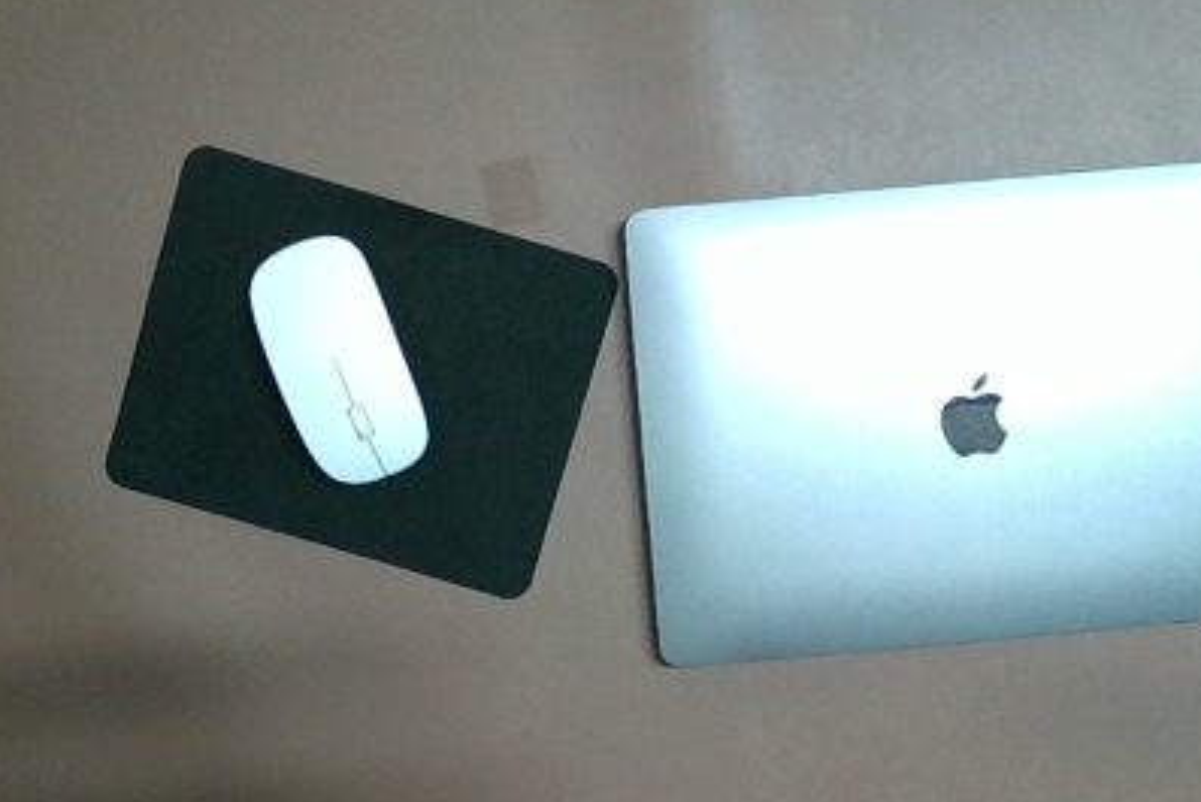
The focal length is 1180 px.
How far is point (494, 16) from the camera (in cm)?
52.5
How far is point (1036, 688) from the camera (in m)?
0.558
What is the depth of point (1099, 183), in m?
0.531
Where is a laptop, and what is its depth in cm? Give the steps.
Location: (948, 413)
Edges: (952, 186), (990, 638)
Size in the image = sqrt((990 - 952)^2 + (638 - 186)^2) = 454 px
True size: about 20.9 cm
Depth = focal length * true size / size in the image = 1180 * 20.9 / 454 = 54.3 cm
